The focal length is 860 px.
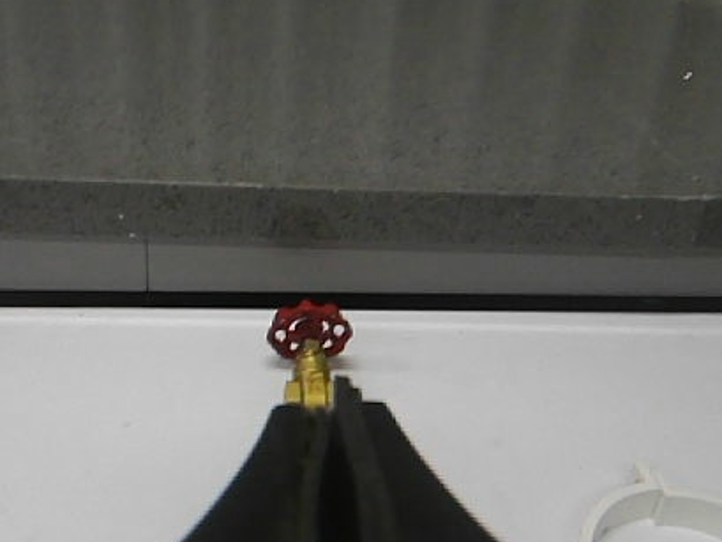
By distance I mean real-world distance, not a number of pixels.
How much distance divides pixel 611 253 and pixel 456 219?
12.2 cm

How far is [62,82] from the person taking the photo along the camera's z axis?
2.192 ft

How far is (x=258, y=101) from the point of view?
26.31 inches

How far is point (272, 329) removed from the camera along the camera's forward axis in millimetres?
534

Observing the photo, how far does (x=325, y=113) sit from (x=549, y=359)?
0.809 feet

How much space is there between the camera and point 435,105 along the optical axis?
2.264ft

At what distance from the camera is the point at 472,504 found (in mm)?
465

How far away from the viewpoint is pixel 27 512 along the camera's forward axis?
43.2 centimetres

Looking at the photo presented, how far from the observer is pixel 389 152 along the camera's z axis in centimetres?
60.5

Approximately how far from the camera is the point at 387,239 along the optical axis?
22.62 inches

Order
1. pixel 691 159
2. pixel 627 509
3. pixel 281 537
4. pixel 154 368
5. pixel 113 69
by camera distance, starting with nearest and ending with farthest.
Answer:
pixel 281 537 → pixel 627 509 → pixel 154 368 → pixel 691 159 → pixel 113 69

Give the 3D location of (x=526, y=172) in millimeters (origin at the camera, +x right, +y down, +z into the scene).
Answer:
(113, -67, 593)

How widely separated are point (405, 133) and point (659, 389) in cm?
24.7

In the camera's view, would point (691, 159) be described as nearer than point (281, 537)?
No

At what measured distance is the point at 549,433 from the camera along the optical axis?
0.516m

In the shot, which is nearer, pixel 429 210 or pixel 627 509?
pixel 627 509

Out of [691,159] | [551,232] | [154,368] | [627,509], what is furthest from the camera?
[691,159]

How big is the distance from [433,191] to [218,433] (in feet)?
0.669

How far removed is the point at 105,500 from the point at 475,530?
39.4 cm

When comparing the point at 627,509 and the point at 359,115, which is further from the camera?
the point at 359,115

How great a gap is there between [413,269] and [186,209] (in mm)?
165

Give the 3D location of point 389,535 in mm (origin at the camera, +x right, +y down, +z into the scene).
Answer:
(3, 26, 85)

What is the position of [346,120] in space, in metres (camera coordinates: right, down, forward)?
(-0.011, -0.113, 0.650)
